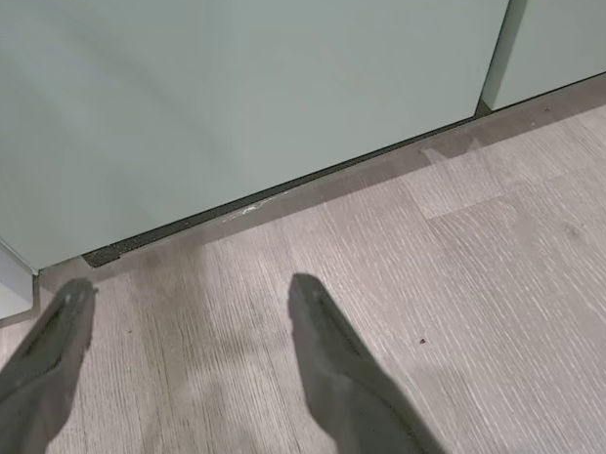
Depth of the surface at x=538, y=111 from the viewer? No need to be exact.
It's about 56 centimetres away.

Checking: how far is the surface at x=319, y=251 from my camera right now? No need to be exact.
48 centimetres from the camera.

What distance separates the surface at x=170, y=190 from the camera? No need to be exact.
Estimated at 37 centimetres.

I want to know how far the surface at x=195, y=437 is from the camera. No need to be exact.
The surface at x=195, y=437 sits about 40 centimetres away.

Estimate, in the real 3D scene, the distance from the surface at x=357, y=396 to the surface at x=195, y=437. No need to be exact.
I get 37 centimetres.

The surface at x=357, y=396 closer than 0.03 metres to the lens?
no

